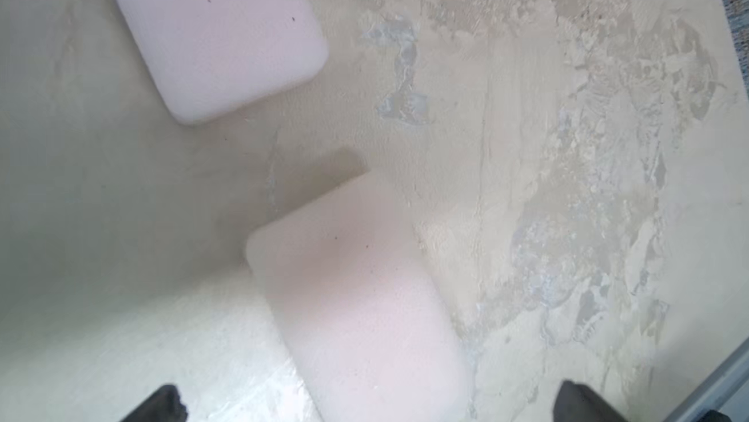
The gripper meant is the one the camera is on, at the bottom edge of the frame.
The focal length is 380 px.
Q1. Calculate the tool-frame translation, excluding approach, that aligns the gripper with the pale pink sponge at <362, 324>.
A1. 0.6 cm to the left, 3.4 cm down

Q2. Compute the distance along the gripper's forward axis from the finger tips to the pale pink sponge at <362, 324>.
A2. 5.9 cm

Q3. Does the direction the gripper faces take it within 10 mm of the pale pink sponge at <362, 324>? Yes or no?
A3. No

